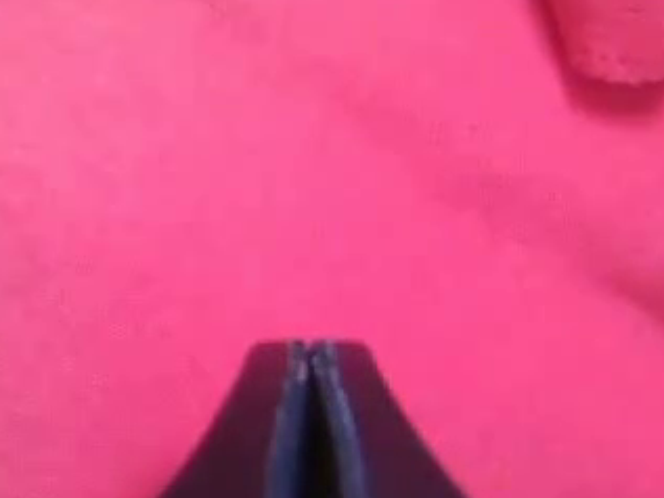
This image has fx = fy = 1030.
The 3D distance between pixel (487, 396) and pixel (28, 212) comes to 7.1 centimeters.
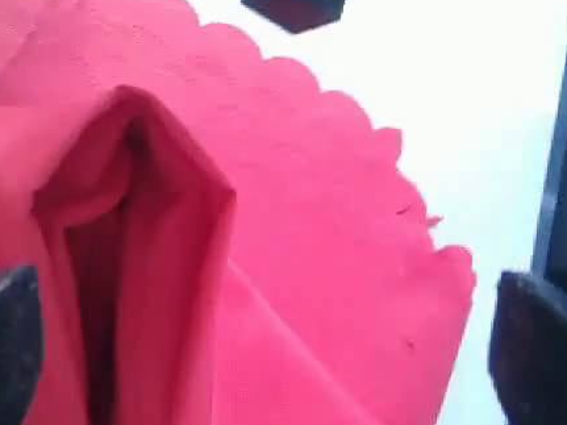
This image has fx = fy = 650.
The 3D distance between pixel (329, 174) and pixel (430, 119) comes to 8.3 centimeters.
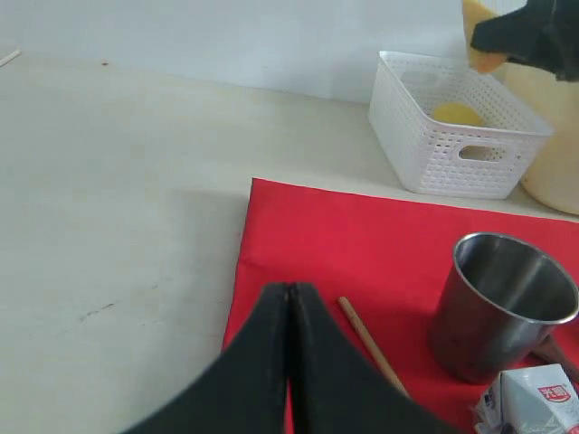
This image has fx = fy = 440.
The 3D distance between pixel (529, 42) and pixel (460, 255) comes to 16.6 centimeters.
